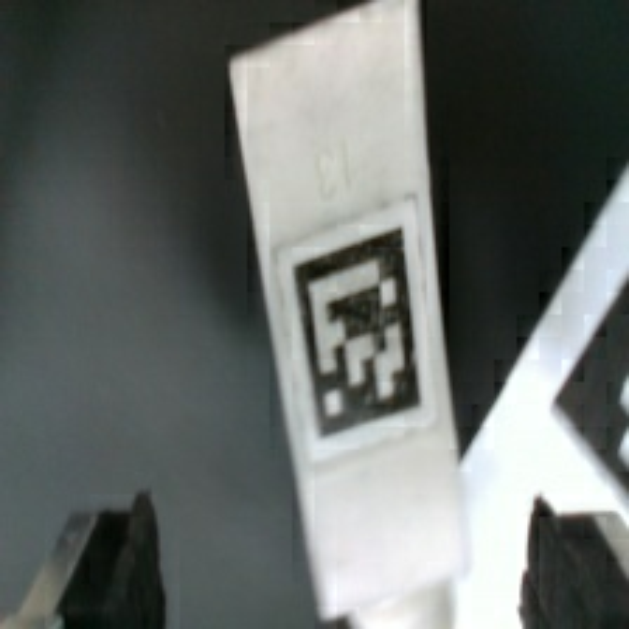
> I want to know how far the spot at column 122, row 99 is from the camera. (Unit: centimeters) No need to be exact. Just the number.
11
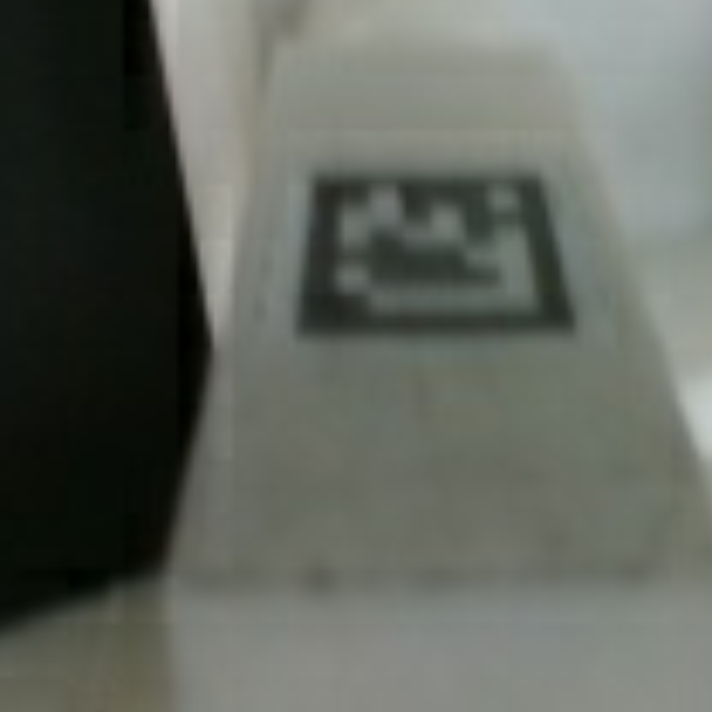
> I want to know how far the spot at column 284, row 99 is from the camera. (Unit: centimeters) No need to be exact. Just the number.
11
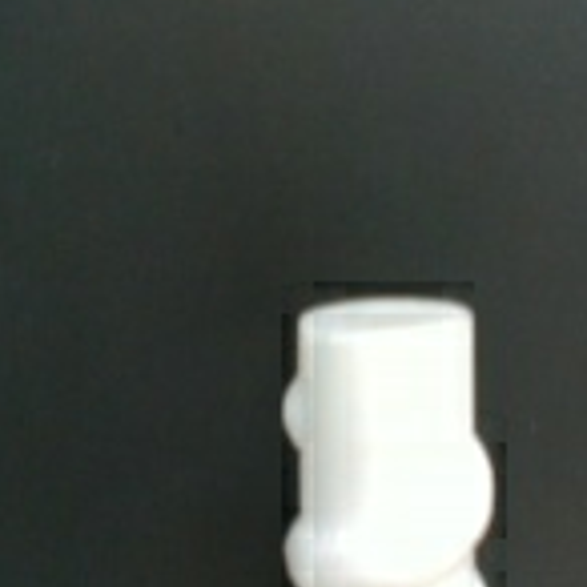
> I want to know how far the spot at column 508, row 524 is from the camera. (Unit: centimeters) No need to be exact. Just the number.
11
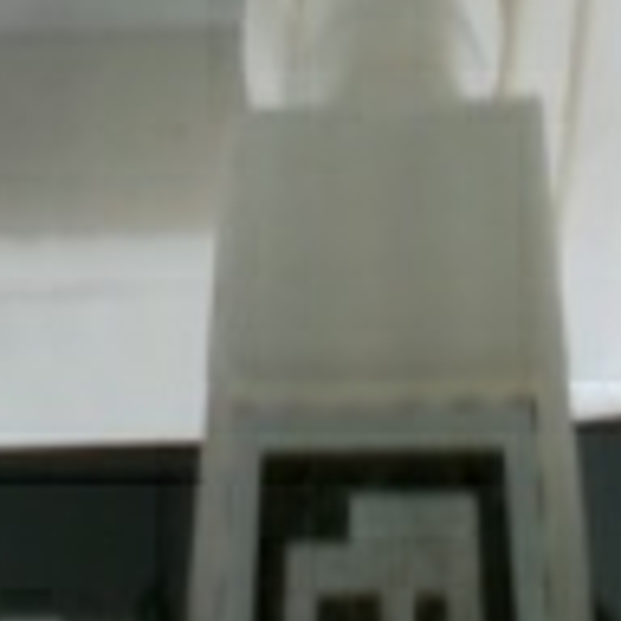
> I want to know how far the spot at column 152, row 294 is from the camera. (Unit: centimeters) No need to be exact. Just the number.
15
